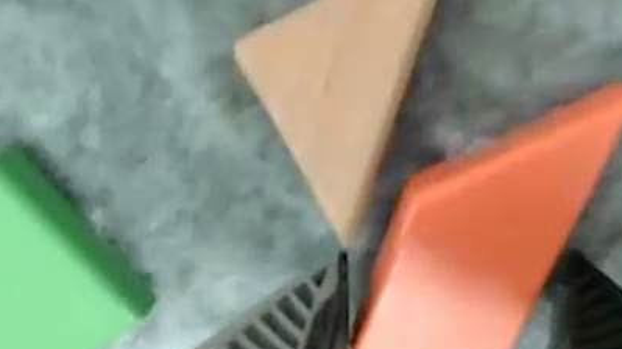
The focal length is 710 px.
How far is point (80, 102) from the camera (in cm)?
10.1
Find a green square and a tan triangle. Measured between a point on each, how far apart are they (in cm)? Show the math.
Green square: at (14, 274), depth ≈ 10.8 cm
Tan triangle: at (345, 72), depth ≈ 9.6 cm
Offset in the image plane ≈ 5.9 cm
Depth offset = 10.8 - 9.6 = 1.2 cm
Straight-line distance = √(offset in the image plane² + depth offset²) = √(5.9² + 1.2²) = 6.0 cm
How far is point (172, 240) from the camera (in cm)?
11.2
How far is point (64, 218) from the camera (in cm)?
10.8
